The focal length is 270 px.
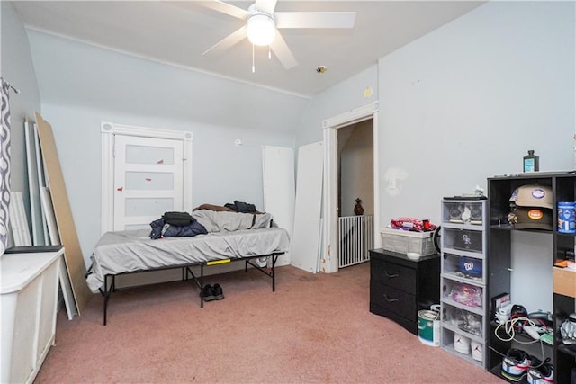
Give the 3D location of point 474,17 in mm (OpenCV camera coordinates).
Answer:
(1572, -1470, 2248)

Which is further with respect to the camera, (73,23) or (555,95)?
(73,23)

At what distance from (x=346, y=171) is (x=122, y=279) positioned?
416 cm

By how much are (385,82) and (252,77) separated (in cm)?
172

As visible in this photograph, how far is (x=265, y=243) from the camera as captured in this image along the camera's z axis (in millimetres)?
3256

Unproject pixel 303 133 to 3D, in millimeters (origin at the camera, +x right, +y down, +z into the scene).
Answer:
(267, -991, 4523)

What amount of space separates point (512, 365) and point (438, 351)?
17.8 inches

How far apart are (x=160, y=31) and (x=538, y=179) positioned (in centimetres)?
329

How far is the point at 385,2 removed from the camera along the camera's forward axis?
2.15m

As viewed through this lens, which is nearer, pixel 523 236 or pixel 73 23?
pixel 523 236

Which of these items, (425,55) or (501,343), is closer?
(501,343)

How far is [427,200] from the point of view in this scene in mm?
2631

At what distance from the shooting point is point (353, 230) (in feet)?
14.4

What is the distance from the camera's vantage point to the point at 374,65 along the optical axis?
3.21 m

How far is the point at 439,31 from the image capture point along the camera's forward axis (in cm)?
250

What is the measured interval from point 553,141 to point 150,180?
4026 mm

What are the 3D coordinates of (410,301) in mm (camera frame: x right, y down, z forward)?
(1060, 947, 2303)

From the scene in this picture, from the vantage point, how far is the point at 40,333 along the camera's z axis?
66.4 inches

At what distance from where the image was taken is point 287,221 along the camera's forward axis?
448 centimetres

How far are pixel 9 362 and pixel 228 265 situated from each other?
110 inches

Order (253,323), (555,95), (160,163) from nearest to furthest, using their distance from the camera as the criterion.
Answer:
(555,95) → (253,323) → (160,163)

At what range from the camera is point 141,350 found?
2021 mm

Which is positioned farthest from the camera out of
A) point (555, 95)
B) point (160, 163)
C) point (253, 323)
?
point (160, 163)
